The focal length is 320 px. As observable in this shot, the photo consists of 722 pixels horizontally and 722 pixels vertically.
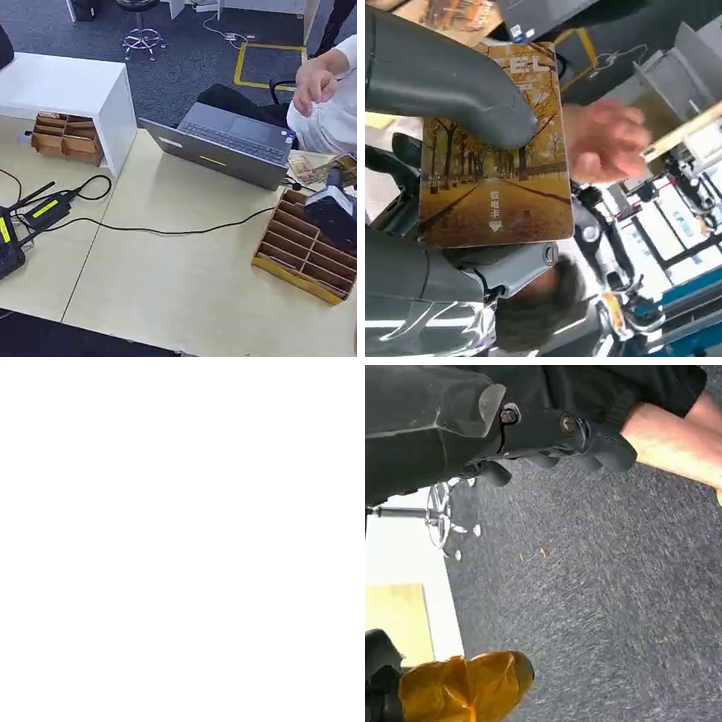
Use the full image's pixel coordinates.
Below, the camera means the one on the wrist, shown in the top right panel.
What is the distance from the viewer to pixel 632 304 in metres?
1.942

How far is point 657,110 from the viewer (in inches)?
107.22

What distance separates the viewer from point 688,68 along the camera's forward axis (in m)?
2.666

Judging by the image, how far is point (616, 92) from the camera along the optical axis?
2952 millimetres

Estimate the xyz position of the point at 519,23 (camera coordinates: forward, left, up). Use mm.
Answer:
(541, 40, 262)

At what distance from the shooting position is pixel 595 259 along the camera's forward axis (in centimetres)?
171.1

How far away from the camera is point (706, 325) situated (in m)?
3.810

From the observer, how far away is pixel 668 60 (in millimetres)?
2721

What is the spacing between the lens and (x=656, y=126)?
2687 mm

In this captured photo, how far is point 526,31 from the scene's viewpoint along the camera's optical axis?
0.566m

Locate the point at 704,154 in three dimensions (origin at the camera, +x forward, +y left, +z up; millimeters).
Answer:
(2547, -1240, 188)

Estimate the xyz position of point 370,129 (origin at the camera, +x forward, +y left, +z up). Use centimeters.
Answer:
(60.5, 33.5, 9.6)
